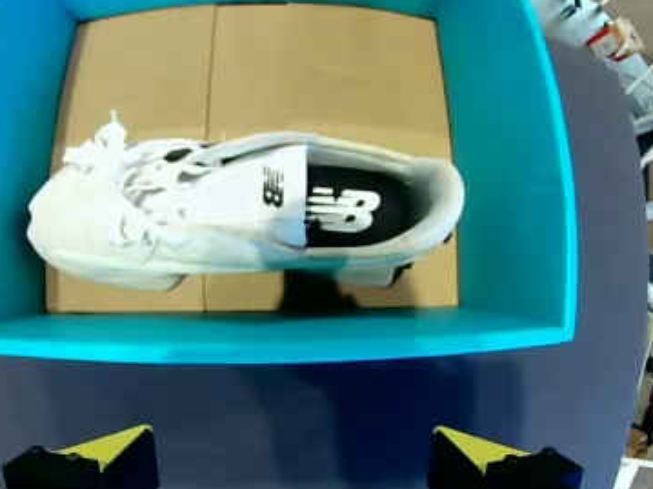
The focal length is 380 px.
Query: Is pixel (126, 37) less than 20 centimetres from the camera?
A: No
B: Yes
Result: A
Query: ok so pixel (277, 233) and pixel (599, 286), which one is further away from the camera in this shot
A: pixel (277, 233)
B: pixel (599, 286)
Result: B
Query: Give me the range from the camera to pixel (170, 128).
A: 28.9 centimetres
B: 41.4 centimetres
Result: A
